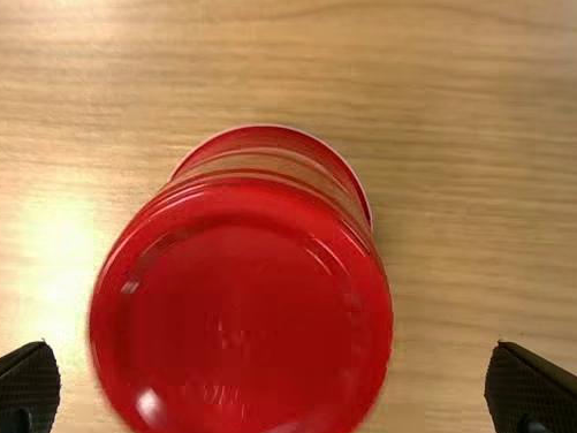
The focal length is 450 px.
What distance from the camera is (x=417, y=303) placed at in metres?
0.21

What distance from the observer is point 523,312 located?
209mm

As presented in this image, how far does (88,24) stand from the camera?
187 millimetres

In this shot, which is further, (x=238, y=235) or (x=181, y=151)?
(x=181, y=151)

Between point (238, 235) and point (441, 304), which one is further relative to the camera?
point (441, 304)

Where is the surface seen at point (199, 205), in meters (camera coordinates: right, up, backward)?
(-0.018, 0.002, -0.088)

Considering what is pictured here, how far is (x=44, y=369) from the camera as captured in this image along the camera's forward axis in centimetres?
9.0

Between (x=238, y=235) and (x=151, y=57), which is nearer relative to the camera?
(x=238, y=235)

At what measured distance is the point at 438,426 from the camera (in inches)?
8.51

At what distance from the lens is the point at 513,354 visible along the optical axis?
8.7 centimetres

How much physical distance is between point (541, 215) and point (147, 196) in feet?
0.58

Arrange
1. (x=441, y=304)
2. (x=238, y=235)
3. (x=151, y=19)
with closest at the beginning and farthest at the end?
(x=238, y=235), (x=151, y=19), (x=441, y=304)

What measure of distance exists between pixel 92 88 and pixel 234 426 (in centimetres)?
15.7

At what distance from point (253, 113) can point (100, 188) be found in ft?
0.25

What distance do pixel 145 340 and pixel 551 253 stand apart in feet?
0.61

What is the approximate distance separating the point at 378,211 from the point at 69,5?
16.2 cm

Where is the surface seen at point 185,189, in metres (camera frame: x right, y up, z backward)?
(-0.021, 0.006, -0.090)

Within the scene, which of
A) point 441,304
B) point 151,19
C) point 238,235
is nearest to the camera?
point 238,235

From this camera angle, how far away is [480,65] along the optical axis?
0.19 m

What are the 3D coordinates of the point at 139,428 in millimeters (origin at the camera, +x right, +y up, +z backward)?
(-32, -46, -96)

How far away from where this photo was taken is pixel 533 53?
192 millimetres

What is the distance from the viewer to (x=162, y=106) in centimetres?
19.3
